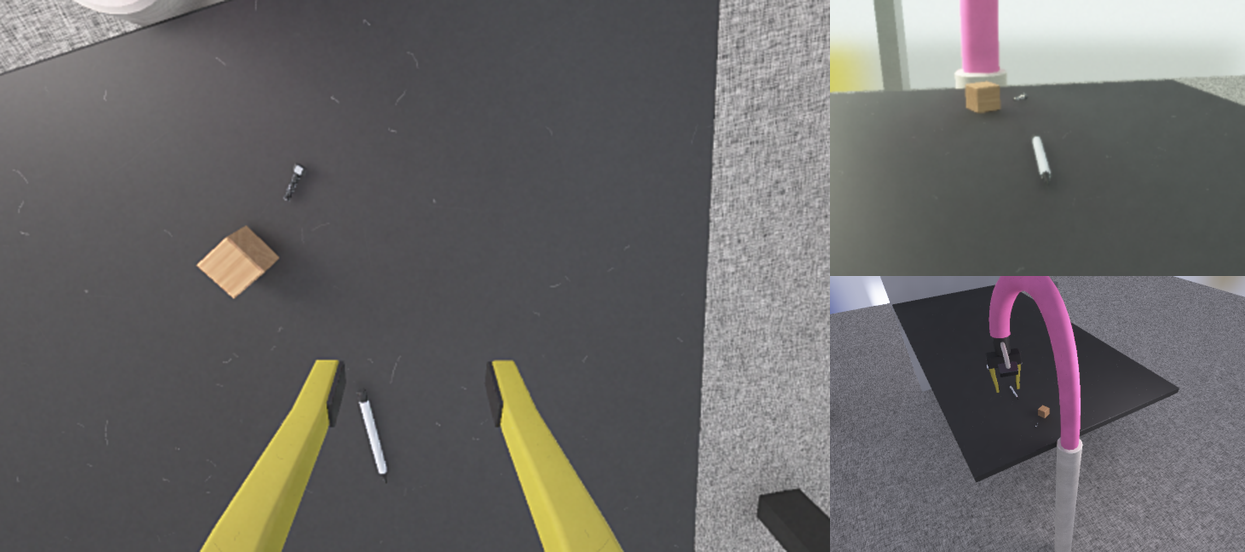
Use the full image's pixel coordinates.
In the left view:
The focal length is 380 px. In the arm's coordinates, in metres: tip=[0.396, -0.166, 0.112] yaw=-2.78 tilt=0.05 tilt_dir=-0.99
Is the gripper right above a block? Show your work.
Block: at (239, 261)
Going straight down, the gripper lands at: (419, 258)
Error right in the image ≈ -0.125 m
Error up in the image ≈ 0.007 m
Image right, in the arm's axes = (cos(yaw), sin(yaw)) = (cos(-2.78), sin(-2.78)) = (-0.935, -0.354)
Image up, in the arm's axes = (-sin(yaw), cos(yaw)) = (0.354, -0.935)
Move = error right × image right + error up × image up = -0.125 × (-0.935, -0.354) + 0.007 × (0.354, -0.935) = (0.119, 0.038) m
Target = tip + move = (0.396, -0.166) + (0.119, 0.038) = (0.515, -0.128) m
Distance to move = √(0.119² + 0.038²) = 0.125 m
Lined up (within 0.02 m)? 0.125 ≥ 0.02, so no
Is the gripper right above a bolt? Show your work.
Bolt: at (294, 179)
Going straight down, the gripper lands at: (419, 258)
Error right in the image ≈ -0.087 m
Error up in the image ≈ 0.058 m
Image right, in the arm's axes = (cos(yaw), sin(yaw)) = (cos(-2.78), sin(-2.78)) = (-0.935, -0.354)
Image up, in the arm's axes = (-sin(yaw), cos(yaw)) = (0.354, -0.935)
Move = error right × image right + error up × image up = -0.087 × (-0.935, -0.354) + 0.058 × (0.354, -0.935) = (0.102, -0.023) m
Target = tip + move = (0.396, -0.166) + (0.102, -0.023) = (0.498, -0.189) m
Distance to move = √(0.102² + (-0.023)²) = 0.105 m
Lined up (within 0.02 m)? 0.105 ≥ 0.02, so no
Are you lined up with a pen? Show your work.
Pen: at (372, 431)
Going straight down, the gripper lands at: (419, 258)
Error right in the image ≈ -0.043 m
Error up in the image ≈ -0.172 m
Image right, in the arm's axes = (cos(yaw), sin(yaw)) = (cos(-2.78), sin(-2.78)) = (-0.935, -0.354)
Image up, in the arm's axes = (-sin(yaw), cos(yaw)) = (0.354, -0.935)
Move = error right × image right + error up × image up = -0.043 × (-0.935, -0.354) + (-0.172) × (0.354, -0.935) = (-0.021, 0.176) m
Target = tip + move = (0.396, -0.166) + (-0.021, 0.176) = (0.375, 0.010) m
Distance to move = √((-0.021)² + 0.176²) = 0.177 m
Lined up (within 0.02 m)? 0.177 ≥ 0.02, so no
